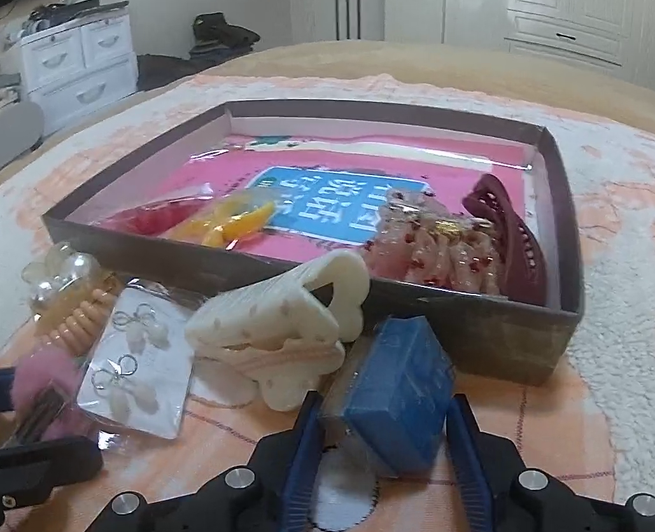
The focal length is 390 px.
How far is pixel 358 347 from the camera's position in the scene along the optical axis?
0.400ft

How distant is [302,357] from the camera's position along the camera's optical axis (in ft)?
0.39

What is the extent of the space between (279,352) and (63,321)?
116 mm

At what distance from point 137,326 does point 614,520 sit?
0.17 metres

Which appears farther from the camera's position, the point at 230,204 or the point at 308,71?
the point at 308,71

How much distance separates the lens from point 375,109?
0.32 metres

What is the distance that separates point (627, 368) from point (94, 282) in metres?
0.24

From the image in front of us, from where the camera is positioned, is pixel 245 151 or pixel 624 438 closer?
pixel 624 438

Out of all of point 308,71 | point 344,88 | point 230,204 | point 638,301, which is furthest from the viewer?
point 308,71

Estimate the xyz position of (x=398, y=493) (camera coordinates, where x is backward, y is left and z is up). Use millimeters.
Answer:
(-99, -19, -66)

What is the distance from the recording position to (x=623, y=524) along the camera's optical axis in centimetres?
4.9

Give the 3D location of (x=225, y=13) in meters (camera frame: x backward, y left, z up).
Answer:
(-2.240, 0.764, 1.752)

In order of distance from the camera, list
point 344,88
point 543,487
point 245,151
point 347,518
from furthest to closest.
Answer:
point 344,88, point 245,151, point 347,518, point 543,487

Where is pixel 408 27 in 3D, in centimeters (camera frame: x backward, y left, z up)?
(-221.0, -47.0, 160.4)

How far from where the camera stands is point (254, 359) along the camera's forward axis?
0.416ft

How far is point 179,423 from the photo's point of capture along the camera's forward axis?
0.12 m

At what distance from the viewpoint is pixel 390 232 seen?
164 mm

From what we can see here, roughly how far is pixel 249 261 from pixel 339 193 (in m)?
0.12

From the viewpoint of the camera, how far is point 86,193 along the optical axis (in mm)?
241

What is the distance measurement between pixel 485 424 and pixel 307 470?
65mm

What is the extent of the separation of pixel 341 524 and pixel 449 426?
0.142 feet

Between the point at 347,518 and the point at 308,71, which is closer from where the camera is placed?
the point at 347,518

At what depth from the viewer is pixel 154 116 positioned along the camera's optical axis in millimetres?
519
